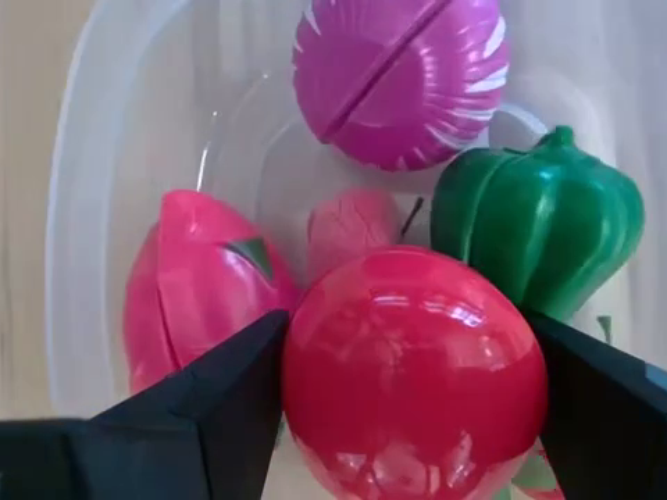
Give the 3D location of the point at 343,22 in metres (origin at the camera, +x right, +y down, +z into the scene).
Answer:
(0.002, -0.049, 0.099)

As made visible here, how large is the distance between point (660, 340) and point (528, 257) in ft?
0.288

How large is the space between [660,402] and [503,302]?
1.15 inches

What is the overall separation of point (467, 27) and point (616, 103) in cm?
9.3

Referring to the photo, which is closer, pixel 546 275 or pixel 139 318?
pixel 546 275

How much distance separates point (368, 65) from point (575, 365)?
2.84 inches

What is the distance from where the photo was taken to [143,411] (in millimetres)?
62

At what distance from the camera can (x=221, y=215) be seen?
0.127m

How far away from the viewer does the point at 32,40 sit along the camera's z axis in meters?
0.192

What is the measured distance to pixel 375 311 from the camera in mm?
80

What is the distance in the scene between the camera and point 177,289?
11.6 centimetres

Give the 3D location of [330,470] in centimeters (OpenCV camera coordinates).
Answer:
(-0.1, 4.1, 8.3)

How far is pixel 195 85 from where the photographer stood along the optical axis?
17.9 centimetres

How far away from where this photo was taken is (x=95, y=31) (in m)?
0.188

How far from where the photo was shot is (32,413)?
18.1 centimetres

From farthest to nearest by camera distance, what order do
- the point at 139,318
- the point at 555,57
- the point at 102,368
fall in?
the point at 102,368 > the point at 555,57 > the point at 139,318

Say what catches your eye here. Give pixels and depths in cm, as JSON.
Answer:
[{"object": "shiny round red toy tomato", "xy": [412, 367], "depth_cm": 7.6}, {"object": "green toy bell pepper", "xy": [544, 224], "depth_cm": 9.3}, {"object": "magenta-pink ribbed toy vegetable", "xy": [398, 75], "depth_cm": 9.5}]

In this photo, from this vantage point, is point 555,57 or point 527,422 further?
point 555,57
